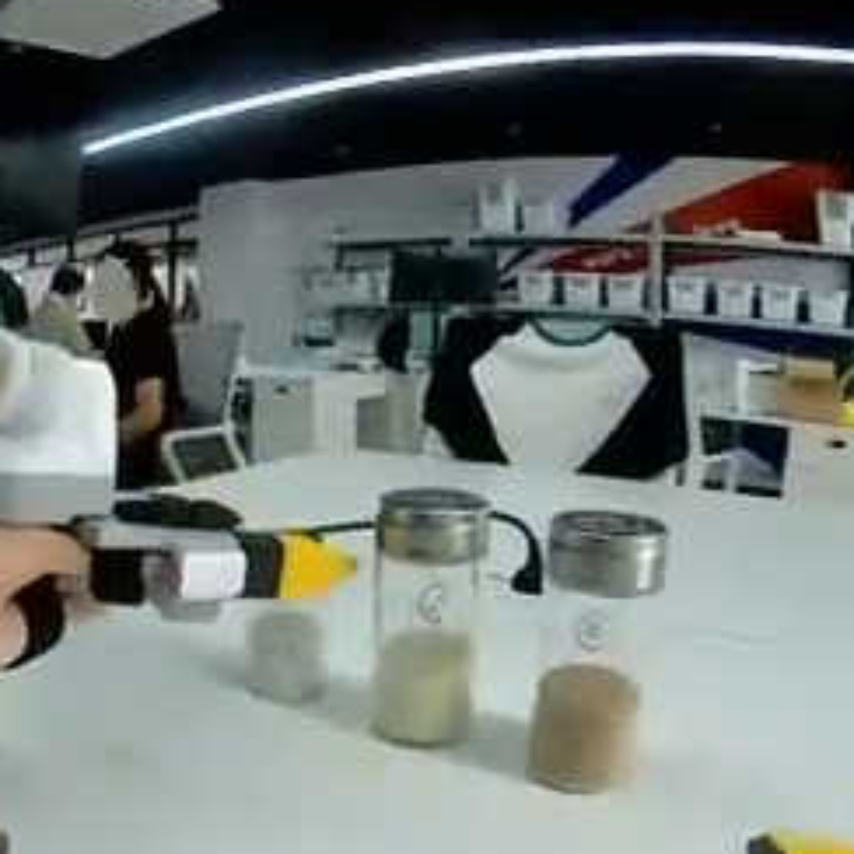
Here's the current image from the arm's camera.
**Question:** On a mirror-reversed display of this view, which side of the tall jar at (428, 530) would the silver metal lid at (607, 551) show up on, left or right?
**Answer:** Left.

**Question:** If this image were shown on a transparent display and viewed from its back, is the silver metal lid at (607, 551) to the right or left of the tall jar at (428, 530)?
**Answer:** Left.

